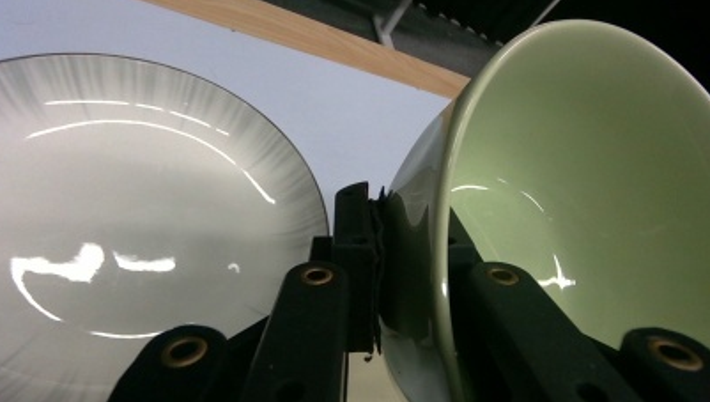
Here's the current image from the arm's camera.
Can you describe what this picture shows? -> A close view from a gripper shows its black fingers pinching the edge of a tilted light green bowl, with a shiny whitish-grey plate to the left on a pale tabletop with a wooden edge.
What depth does the camera see the spot at pixel 78,133 at? A rough figure will do. Say it as you would aloud. -> One hundred ninety-three millimetres
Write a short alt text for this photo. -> A black robotic gripper holds the rim of a green bowl beside a pale plate on a light table.
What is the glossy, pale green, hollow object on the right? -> It is a bowl.
Between the spot at pixel 271,156 and the green bowl @ 576,169, which is at greater depth? -> The spot at pixel 271,156
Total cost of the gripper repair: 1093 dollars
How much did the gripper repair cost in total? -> The gripper repair cost 1093 dollars.
